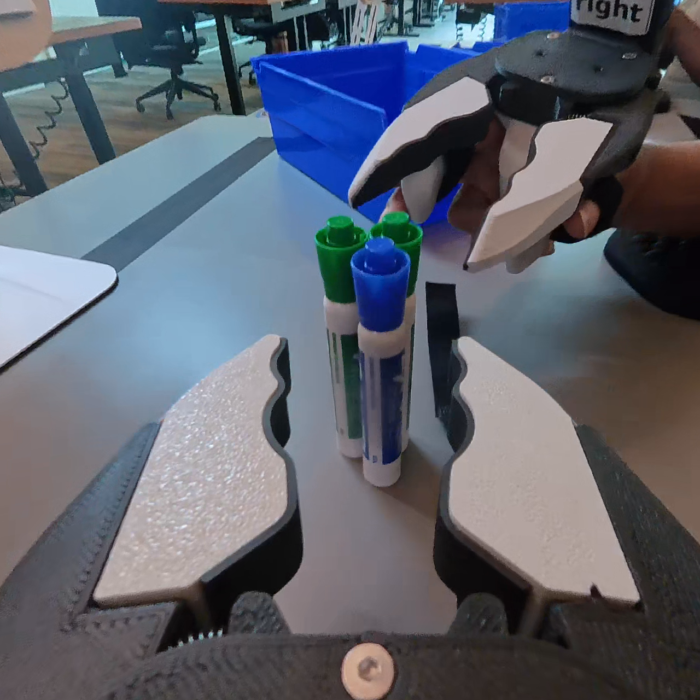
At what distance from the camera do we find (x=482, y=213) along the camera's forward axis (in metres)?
0.260

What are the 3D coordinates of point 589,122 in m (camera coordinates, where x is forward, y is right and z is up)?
(0.192, 0.105, 0.098)

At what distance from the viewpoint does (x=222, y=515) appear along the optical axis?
72 millimetres

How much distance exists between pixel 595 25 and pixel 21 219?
506mm

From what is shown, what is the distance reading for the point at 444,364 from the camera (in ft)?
0.872

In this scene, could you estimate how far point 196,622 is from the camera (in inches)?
2.47

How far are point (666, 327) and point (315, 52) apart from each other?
48.5 cm

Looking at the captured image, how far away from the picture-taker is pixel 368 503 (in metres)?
0.201

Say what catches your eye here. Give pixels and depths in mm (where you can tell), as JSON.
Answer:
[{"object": "black strap", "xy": [441, 334]}, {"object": "blue bin", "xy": [329, 101], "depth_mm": 393}]

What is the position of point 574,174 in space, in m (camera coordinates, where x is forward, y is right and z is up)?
(0.175, 0.090, 0.069)

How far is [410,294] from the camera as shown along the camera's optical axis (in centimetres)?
16.1

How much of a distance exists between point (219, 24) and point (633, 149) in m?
3.509

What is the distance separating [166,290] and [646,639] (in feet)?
1.159

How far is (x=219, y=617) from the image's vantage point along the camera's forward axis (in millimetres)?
65

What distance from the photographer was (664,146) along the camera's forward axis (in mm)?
266
